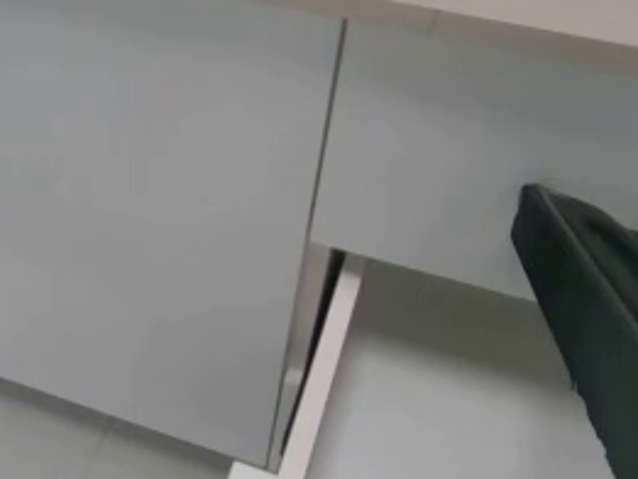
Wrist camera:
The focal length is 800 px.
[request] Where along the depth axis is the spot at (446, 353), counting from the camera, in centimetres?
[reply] around 80.0 cm
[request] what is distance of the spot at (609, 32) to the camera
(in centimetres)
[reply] around 45.9 cm
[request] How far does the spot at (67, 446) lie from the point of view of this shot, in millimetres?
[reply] around 1020 mm
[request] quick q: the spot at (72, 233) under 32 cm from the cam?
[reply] no
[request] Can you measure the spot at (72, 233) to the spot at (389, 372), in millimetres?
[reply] around 317 mm
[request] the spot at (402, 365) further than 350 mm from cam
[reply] yes
